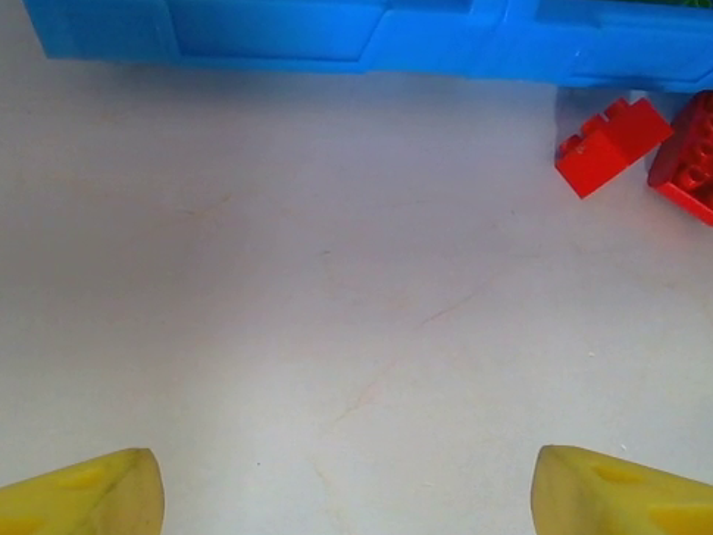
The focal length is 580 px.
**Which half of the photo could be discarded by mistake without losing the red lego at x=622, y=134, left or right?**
Left.

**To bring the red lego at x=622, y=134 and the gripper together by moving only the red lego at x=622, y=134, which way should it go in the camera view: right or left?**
Left.

